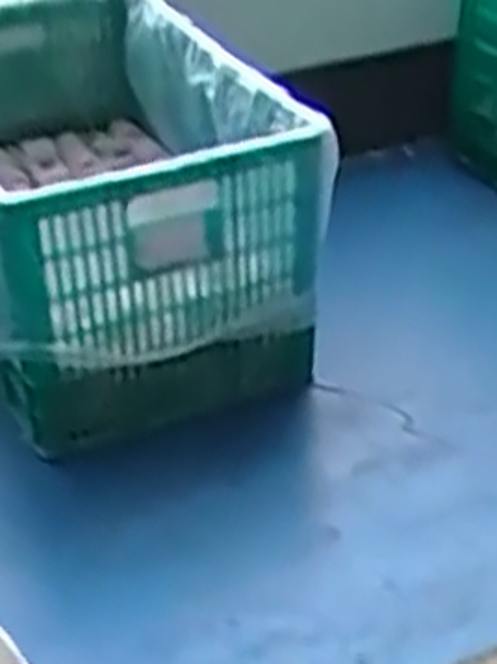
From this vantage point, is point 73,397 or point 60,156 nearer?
point 73,397

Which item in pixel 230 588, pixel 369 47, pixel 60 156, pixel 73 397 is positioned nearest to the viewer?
pixel 230 588

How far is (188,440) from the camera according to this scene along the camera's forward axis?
5.457 feet

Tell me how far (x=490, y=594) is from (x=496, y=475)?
19.0 cm

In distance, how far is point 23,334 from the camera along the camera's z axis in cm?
157.6

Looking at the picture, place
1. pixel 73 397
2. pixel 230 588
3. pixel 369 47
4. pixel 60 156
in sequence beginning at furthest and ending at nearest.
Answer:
1. pixel 369 47
2. pixel 60 156
3. pixel 73 397
4. pixel 230 588

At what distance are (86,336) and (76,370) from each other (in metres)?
0.049

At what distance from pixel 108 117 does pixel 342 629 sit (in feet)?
3.357

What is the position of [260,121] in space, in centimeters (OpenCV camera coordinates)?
(1.8, -27.8, 166.4)

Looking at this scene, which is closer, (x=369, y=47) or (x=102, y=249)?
(x=102, y=249)

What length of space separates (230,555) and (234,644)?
185 mm

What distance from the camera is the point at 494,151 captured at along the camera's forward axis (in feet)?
7.232

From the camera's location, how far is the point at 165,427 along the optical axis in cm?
166.4

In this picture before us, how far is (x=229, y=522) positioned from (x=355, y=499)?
0.574 feet

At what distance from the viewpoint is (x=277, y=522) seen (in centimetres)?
161.5

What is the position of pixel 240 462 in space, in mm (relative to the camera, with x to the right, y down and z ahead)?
(-12, 185, 1686)

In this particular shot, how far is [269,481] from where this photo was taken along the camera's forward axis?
166.9 cm

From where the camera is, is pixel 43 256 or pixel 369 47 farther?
pixel 369 47

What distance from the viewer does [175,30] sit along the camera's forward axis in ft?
6.110

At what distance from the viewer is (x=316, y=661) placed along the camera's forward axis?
1.331 meters

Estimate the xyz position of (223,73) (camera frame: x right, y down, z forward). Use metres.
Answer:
(-0.033, -0.354, 1.735)

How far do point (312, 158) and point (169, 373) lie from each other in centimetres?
34.8

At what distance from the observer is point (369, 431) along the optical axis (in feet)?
5.581
